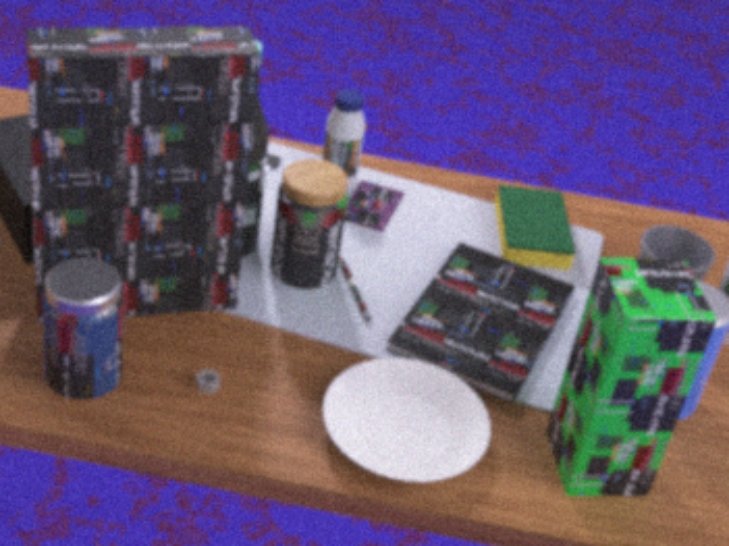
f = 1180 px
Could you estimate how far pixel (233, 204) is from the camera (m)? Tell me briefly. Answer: About 1.071 metres from the camera.
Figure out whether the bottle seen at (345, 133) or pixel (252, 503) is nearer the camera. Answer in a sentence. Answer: The bottle seen at (345, 133) sits closer.
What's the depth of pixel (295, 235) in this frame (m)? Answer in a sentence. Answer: Pixel (295, 235) sits about 1.143 metres away.
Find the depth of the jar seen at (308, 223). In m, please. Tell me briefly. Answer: Estimated at 1.131 metres.
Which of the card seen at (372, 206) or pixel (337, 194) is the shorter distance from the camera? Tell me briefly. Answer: Pixel (337, 194), it seems.
